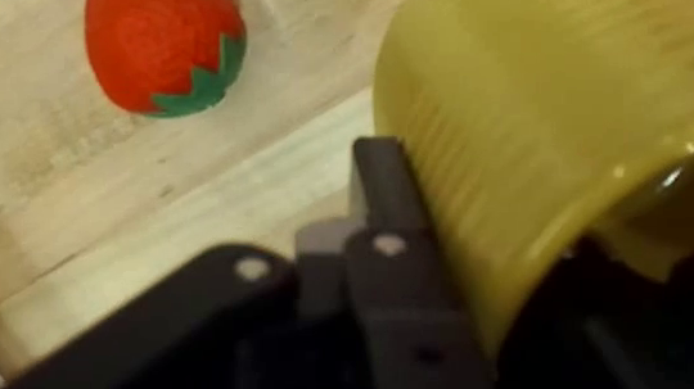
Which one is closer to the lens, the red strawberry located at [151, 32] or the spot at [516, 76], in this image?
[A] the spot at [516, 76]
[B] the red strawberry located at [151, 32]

A

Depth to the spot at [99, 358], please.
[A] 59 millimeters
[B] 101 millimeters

B

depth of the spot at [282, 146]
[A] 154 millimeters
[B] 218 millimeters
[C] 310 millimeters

C

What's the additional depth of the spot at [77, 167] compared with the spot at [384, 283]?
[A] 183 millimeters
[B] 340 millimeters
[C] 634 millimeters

A

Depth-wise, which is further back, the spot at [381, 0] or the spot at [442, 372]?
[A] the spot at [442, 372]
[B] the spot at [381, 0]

B

